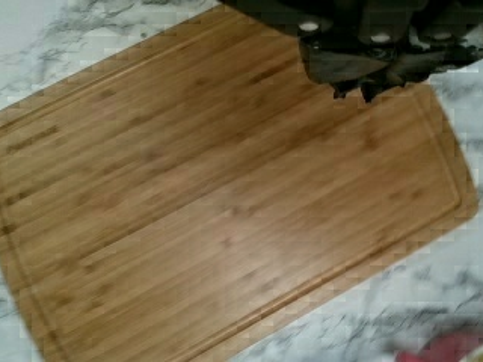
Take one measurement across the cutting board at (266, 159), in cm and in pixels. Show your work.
Real span ~ 42.2 cm
Opposite edges: (9, 285), (421, 84)
Span in pixels = sqrt((421 - 9)**2 + (285 - 84)**2) = 458 px
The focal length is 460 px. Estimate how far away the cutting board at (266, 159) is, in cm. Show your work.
Distance = focal length * real span / span in pixels = 460 * 42.2 / 458 = 42.4 cm
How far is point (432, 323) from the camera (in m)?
0.44
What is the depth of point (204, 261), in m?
0.42
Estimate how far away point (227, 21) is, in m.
0.46
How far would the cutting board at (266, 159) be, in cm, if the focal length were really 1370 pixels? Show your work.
Distance = focal length * real span / span in pixels = 1370 * 42.2 / 458 = 126.2 cm
